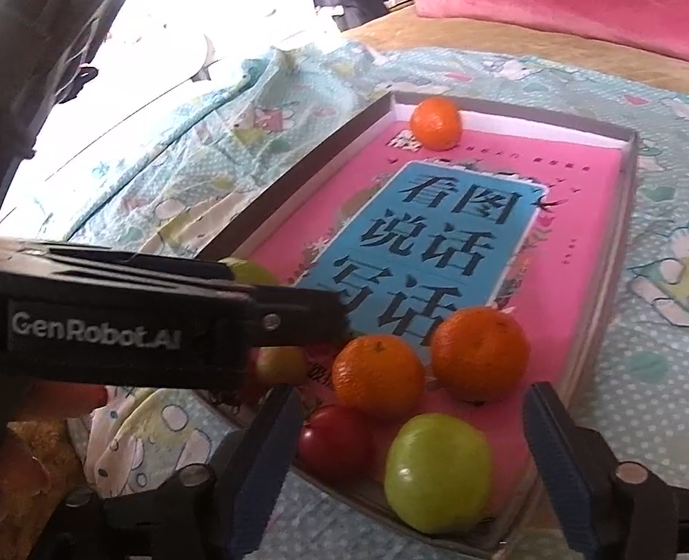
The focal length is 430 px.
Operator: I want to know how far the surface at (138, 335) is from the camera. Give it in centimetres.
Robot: 7.5 cm.
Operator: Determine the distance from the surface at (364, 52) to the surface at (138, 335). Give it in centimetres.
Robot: 55.0 cm.
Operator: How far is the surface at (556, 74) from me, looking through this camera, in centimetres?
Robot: 40.9 cm.
